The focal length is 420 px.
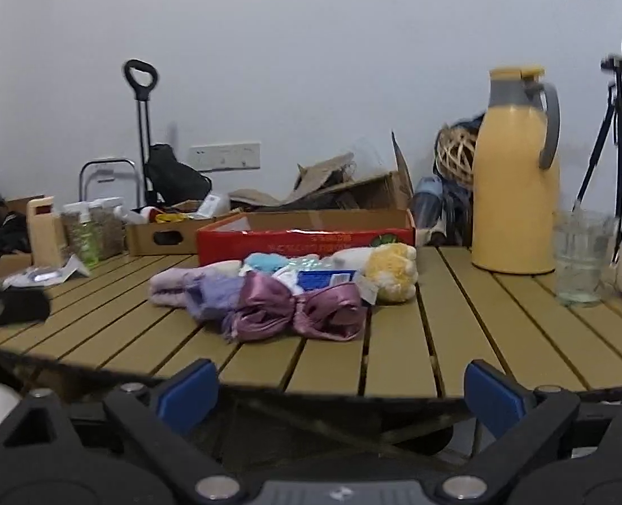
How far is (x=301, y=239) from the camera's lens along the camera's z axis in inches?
23.36

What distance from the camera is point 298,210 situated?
87.2cm

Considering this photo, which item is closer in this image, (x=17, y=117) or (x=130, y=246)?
(x=130, y=246)

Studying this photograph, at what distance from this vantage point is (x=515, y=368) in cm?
30.8

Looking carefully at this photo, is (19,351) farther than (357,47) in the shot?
No

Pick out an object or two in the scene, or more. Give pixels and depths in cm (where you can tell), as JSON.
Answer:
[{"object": "pink satin bow", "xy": [298, 313], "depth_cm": 40.0}, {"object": "lilac cloth", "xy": [173, 290], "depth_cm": 49.8}, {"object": "yellow plush", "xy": [391, 273], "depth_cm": 46.3}, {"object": "red cardboard box", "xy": [306, 236], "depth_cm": 59.1}, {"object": "tripod", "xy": [620, 140], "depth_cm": 91.8}, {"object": "glass", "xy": [583, 256]}]

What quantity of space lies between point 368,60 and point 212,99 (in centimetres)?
54.3

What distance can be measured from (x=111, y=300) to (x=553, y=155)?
0.644 meters

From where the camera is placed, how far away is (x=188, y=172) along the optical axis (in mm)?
1227

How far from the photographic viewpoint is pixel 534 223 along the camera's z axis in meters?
0.540

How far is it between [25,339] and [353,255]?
0.421m

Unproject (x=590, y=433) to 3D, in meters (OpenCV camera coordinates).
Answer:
(0.060, 0.039, 0.070)

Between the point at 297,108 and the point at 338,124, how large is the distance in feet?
0.483

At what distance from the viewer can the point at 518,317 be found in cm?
40.9

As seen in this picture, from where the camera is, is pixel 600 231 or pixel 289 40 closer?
pixel 600 231

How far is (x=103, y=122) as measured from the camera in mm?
1437

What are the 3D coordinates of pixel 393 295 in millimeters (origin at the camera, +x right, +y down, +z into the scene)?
(92, 48, 464)

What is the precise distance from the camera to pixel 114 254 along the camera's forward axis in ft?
2.822
